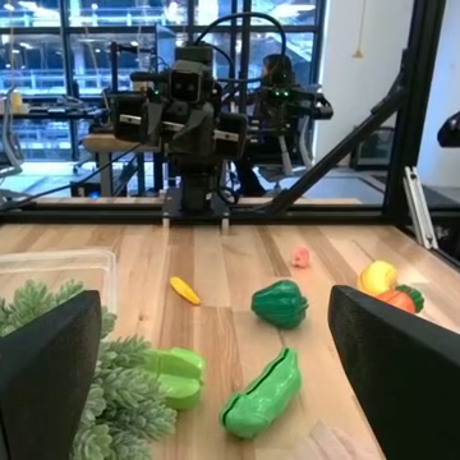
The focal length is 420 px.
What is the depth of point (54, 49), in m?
4.27
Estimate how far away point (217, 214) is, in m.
0.75
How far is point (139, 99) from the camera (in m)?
0.58
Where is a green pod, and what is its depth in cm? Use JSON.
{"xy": [254, 408], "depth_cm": 29.6}
